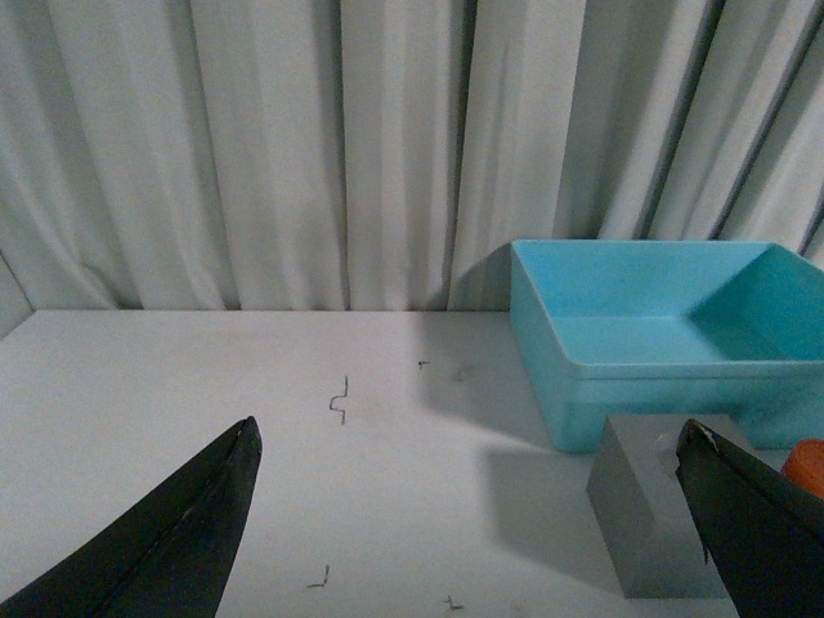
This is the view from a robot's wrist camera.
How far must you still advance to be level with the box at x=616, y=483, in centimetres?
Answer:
roughly 16.7 cm
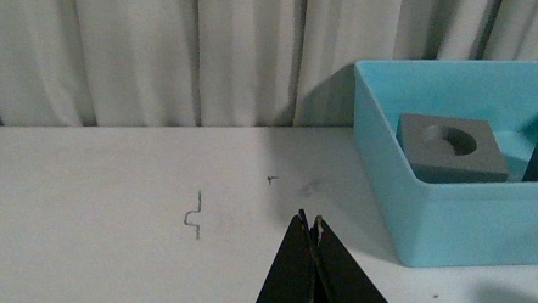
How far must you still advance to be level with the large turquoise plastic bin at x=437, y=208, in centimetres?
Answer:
roughly 22.4 cm
